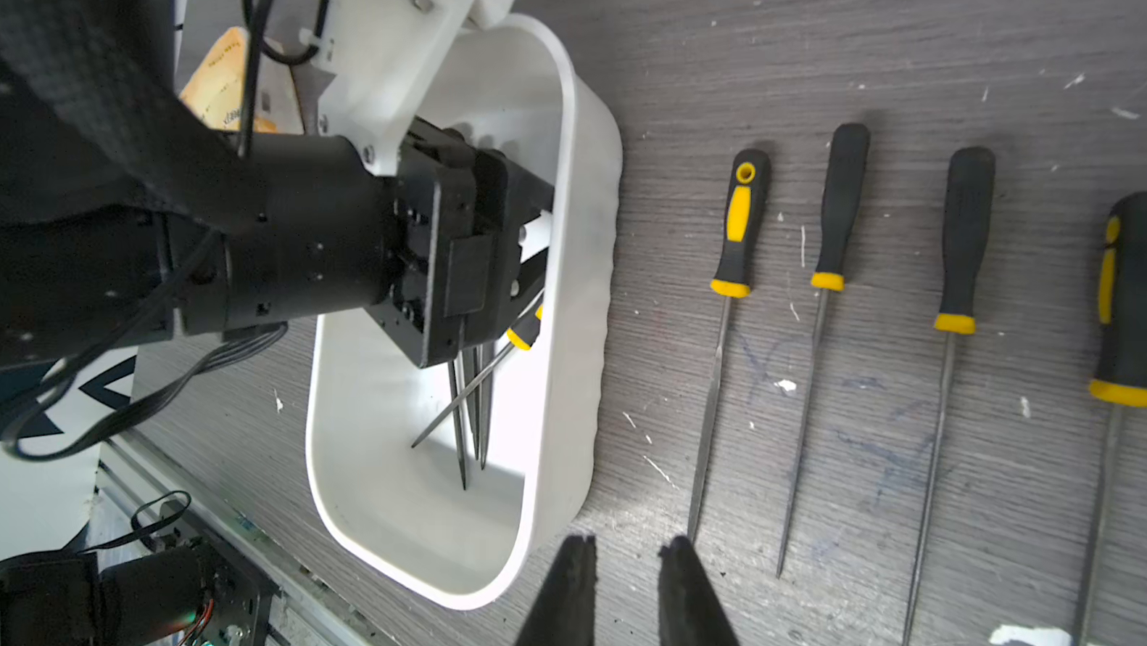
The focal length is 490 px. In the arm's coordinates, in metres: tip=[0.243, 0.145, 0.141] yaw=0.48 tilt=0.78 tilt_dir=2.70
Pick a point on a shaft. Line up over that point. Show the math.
Shaft: at (947, 359)
Spot straight below the gripper: (797, 446)
Gap right in the image ≈ 0.056 m
Gap up in the image ≈ 0.034 m
Image right, in the arm's axes = (cos(yaw), sin(yaw)) = (cos(0.48), sin(0.48)) = (0.887, 0.462)
Image up, in the arm's axes = (-sin(yaw), cos(yaw)) = (-0.462, 0.887)
Move = gap right × image right + gap up × image up = 0.056 × (0.887, 0.462) + 0.034 × (-0.462, 0.887) = (0.034, 0.056) m
Goal = tip + move = (0.243, 0.145) + (0.034, 0.056) = (0.277, 0.201) m
Distance to move = √(0.034² + 0.056²) = 0.066 m
Lined up before the move (within 0.02 m)? 0.066 ≥ 0.02, so no
